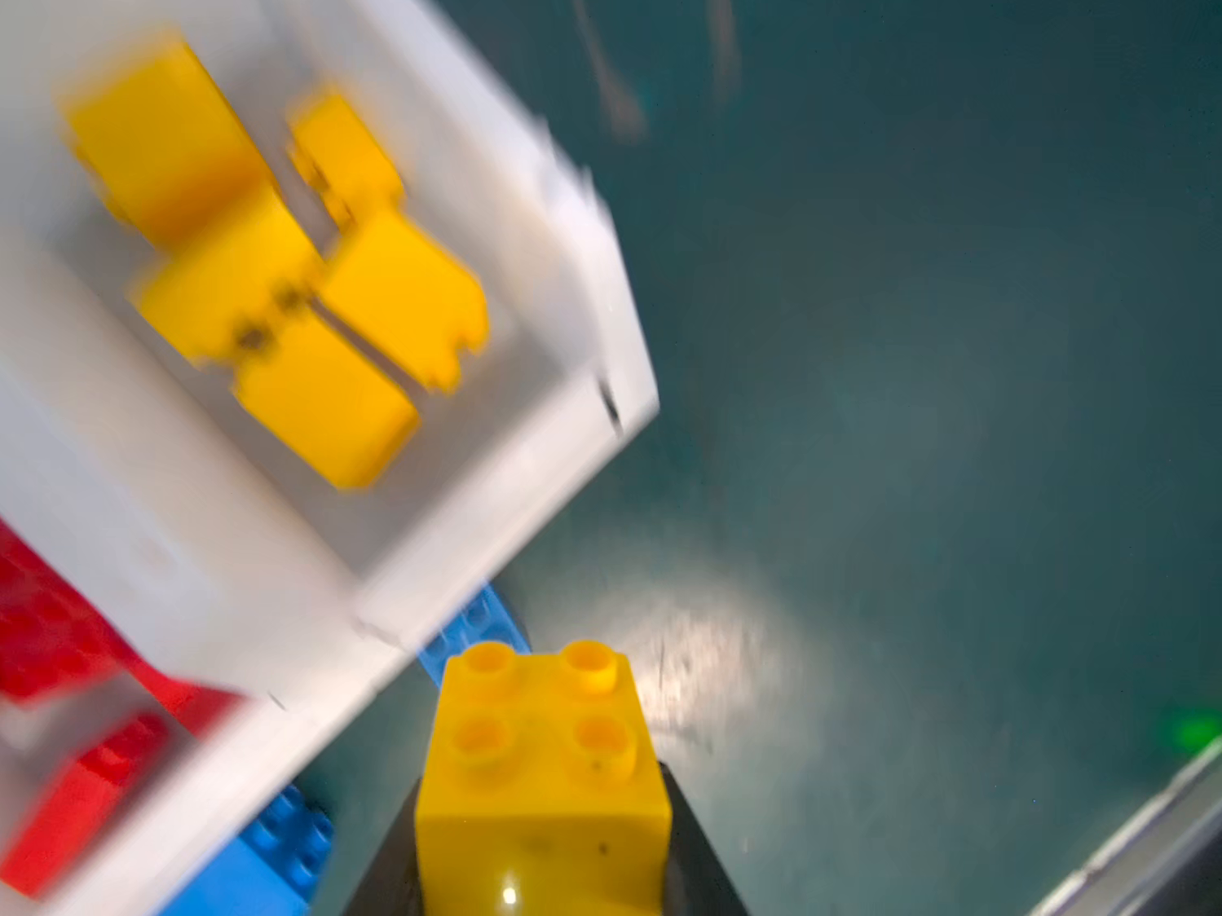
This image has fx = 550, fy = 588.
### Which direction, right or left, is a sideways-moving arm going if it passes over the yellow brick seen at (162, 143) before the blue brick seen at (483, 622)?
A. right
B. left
A

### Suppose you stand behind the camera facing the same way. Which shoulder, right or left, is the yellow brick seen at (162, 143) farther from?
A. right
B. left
A

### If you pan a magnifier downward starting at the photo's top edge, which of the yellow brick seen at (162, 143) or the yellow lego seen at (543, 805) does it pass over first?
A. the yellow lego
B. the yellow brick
B

